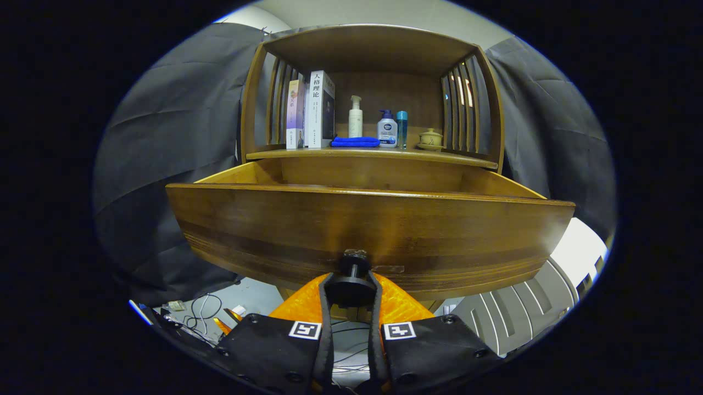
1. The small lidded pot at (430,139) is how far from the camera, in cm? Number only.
47.8
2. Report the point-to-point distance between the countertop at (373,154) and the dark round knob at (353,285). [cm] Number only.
25.3
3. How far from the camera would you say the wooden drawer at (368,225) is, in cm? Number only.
13.3
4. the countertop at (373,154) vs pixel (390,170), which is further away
pixel (390,170)
